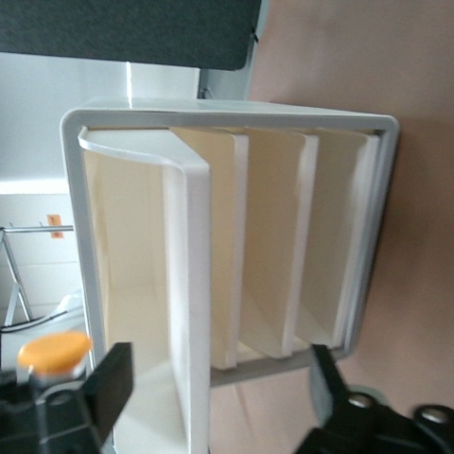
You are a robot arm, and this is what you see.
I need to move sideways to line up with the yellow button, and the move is 16 cm to the left.
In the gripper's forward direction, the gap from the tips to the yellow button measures 15 cm.
